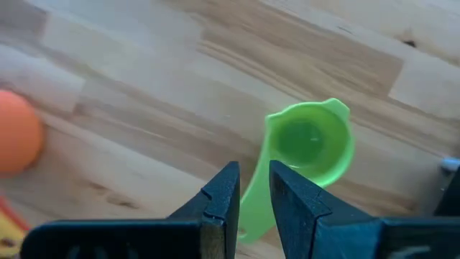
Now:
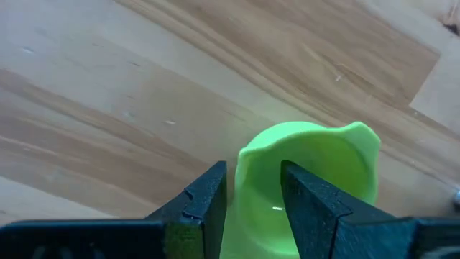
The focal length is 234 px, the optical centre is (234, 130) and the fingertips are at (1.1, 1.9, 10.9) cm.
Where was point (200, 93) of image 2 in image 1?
[243, 97]
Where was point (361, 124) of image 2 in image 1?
[336, 100]
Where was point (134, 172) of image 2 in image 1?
[207, 148]
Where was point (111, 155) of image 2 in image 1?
[195, 137]
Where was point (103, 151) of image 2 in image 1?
[189, 135]
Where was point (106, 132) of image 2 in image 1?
[191, 123]
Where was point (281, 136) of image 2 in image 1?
[289, 108]
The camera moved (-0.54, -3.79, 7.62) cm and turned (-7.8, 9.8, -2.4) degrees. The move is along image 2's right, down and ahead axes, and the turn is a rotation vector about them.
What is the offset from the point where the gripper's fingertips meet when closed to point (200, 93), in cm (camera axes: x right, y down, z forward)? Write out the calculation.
In image 1: (243, 97)
Lens distortion: small
Without the rotation = (243, 97) rotated by (7.8, -9.8, 2.4) degrees = (205, 63)
Disparity in y = 63 − 93 = -30 px
Pixels from centre = 63 − 130 = -67 px
Depth = (focal length × move down − pixels from centre × move ahead) ÷ disparity = (234 × (-3.79) − (-67) × 7.62) ÷ (-30) = (-886.86 − (-510.54)) ÷ (-30) = -376.32 ÷ (-30) = 12.5 cm
Right of the camera = (x − centre x) × depth ÷ focal length = (200 − 234) × 12.5 ÷ 234 = -1.8 cm
Down from the camera = (y − centre y) × depth ÷ focal length = (93 − 130) × 12.5 ÷ 234 = -2.0 cm
Offset = (right, down, depth) − fingertips = (-1.8, -2.0, 12.5) − (1.1, 1.9, 10.9) = (-2.9, -3.9, 1.6) cm
Between the fingers? no
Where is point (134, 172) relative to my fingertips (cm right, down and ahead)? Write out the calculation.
In image 1: (207, 148)
Lens distortion: small
Without the rotation = (207, 148) rotated by (7.8, -9.8, 2.4) degrees = (165, 114)
Disparity in y = 114 − 172 = -58 px
Pixels from centre = 114 − 130 = -16 px
Depth = (focal length × move down − pixels from centre × move ahead) ÷ disparity = (234 × (-3.79) − (-16) × 7.62) ÷ (-58) = (-886.86 − (-121.92)) ÷ (-58) = -764.94 ÷ (-58) = 13.2 cm
Right of the camera = (x − centre x) × depth ÷ focal length = (134 − 234) × 13.2 ÷ 234 = -5.6 cm
Down from the camera = (y − centre y) × depth ÷ focal length = (172 − 130) × 13.2 ÷ 234 = 2.4 cm
Offset = (right, down, depth) − fingertips = (-5.6, 2.4, 13.2) − (1.1, 1.9, 10.9) = (-6.7, 0.5, 2.3) cm
Between the fingers? no
